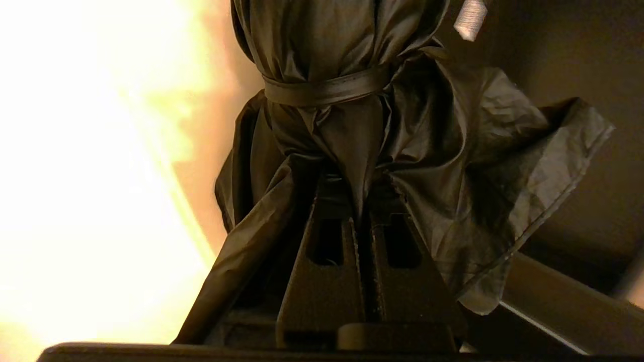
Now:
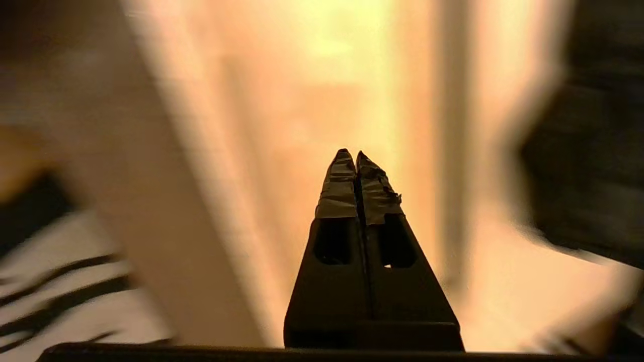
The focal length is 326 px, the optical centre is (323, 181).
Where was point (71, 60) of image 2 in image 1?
out of view
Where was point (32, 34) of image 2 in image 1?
out of view
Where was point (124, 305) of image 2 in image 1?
out of view
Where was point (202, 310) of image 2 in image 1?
out of view
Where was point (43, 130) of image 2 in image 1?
out of view
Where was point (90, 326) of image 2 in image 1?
out of view
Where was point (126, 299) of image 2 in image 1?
out of view
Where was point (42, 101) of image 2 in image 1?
out of view
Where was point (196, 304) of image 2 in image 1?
out of view
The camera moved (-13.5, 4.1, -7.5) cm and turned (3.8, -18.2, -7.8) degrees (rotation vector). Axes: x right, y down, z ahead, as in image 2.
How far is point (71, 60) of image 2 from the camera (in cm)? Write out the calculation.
In image 1: out of view, so can't triangulate
Depth ≈ 48.8 cm
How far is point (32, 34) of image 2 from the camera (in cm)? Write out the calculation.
In image 1: out of view, so can't triangulate
Depth ≈ 46.1 cm
